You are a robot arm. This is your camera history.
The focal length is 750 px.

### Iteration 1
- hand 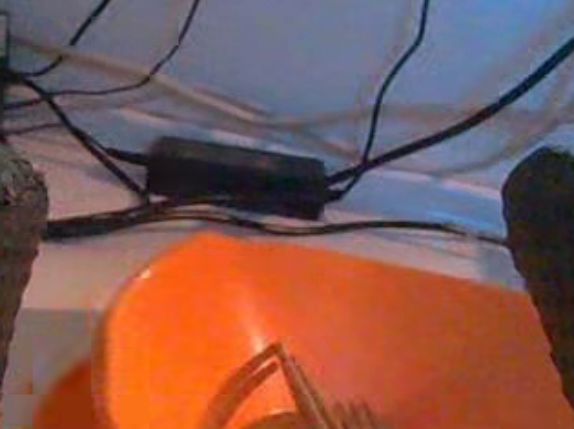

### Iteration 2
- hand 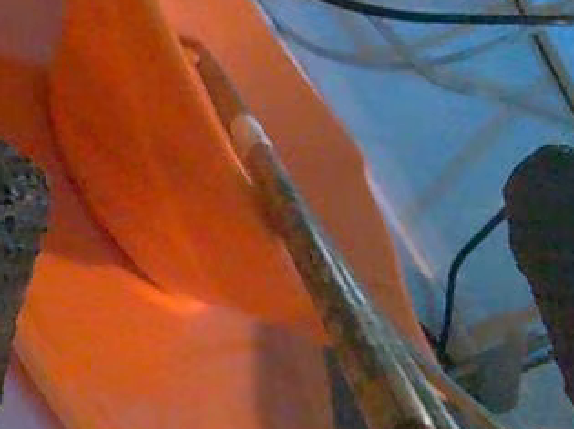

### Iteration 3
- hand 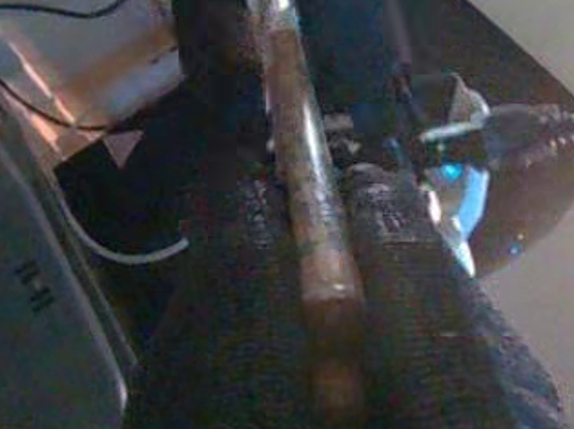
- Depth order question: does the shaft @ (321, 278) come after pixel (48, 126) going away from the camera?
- no
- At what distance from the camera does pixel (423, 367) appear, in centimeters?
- In camera coordinates, pixel (423, 367) has a depth of 6.5 cm.
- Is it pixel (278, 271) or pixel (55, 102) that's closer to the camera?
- From the camera's viewpoint, the closer of pixel (278, 271) and pixel (55, 102) is pixel (278, 271).
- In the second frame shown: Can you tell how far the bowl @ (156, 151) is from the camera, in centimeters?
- Judging by eye, the bowl @ (156, 151) is 16.1 cm from the camera.
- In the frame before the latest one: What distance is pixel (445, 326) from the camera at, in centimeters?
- Looking through the camera, pixel (445, 326) is about 63.4 cm away.
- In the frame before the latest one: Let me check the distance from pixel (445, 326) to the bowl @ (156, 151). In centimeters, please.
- Straight-line distance, pixel (445, 326) to the bowl @ (156, 151): 50.9 cm.
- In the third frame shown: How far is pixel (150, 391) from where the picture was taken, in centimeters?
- In camera coordinates, pixel (150, 391) has a depth of 6.4 cm.
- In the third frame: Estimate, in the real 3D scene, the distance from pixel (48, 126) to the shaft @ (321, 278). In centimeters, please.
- In the real scene, pixel (48, 126) and the shaft @ (321, 278) are separated by 78.5 cm, point to point.
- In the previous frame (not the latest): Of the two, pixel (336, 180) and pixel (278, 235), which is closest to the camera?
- Between pixel (336, 180) and pixel (278, 235), the one closer to the camera is pixel (278, 235).
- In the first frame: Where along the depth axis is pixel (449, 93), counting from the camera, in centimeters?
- The image puts pixel (449, 93) at a depth of 53.3 cm.
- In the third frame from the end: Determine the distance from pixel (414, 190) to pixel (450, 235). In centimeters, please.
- Measured in 3D, the distance from pixel (414, 190) to pixel (450, 235) is 4.3 cm.
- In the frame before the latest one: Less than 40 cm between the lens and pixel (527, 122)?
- no
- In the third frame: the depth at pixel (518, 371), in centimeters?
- The camera is separated from pixel (518, 371) by 6.6 cm.
